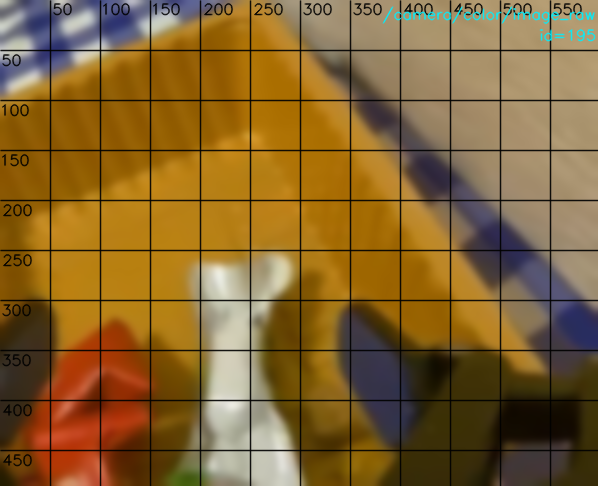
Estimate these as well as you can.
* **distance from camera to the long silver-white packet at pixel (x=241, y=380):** 26 cm
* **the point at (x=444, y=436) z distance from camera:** 8 cm
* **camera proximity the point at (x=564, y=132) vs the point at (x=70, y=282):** the point at (x=564, y=132)
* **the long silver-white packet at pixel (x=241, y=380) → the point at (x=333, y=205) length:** 9 cm
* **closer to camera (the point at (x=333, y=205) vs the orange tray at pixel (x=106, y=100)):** the point at (x=333, y=205)
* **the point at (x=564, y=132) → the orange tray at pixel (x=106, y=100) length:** 24 cm
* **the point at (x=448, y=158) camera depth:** 35 cm
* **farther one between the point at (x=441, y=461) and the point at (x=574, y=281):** the point at (x=574, y=281)
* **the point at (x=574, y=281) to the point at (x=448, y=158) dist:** 10 cm
